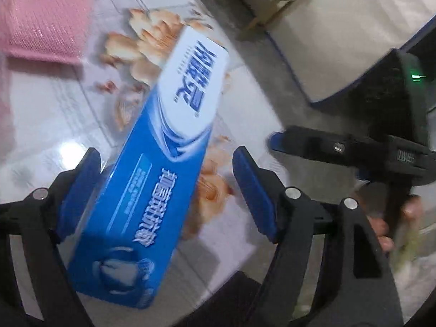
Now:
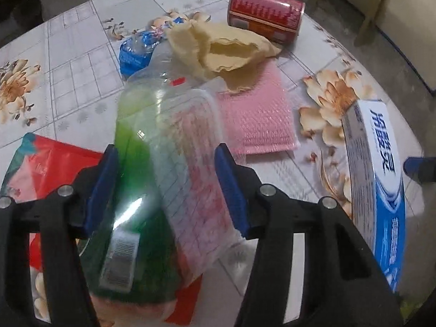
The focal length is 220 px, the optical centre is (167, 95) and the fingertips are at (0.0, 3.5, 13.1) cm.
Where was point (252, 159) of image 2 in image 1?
[25, 67]
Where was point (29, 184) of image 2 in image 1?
out of view
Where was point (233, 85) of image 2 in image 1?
out of view
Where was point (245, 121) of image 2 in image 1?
[23, 18]
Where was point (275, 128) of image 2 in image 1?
[60, 31]
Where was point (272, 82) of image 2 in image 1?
out of view
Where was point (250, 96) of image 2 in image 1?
out of view
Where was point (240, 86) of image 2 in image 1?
out of view
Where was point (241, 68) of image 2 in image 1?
out of view
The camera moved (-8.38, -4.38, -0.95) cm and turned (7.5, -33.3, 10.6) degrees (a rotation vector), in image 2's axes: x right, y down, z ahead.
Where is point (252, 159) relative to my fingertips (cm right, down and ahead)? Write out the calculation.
Same point in image 1: (25, 67)
Lens distortion: too large to triangulate
Depth ≈ 17.8 cm
Right of the camera ≈ 7.5 cm
Down from the camera ≈ 5.6 cm
From the fingertips = (right, down, depth) − fingertips = (7.5, 5.6, 17.8) − (0.0, 3.5, 13.1) = (7.5, 2.1, 4.7) cm
Would the fingertips close on that exact spot? no
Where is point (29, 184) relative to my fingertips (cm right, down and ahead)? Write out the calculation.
Same point in image 1: out of view, so can't triangulate
Depth ≈ 17.4 cm
Right of the camera ≈ -13.8 cm
Down from the camera ≈ 8.9 cm
From the fingertips = (right, down, depth) − fingertips = (-13.8, 8.9, 17.4) − (0.0, 3.5, 13.1) = (-13.8, 5.4, 4.3) cm
Would the fingertips close on that exact spot? no
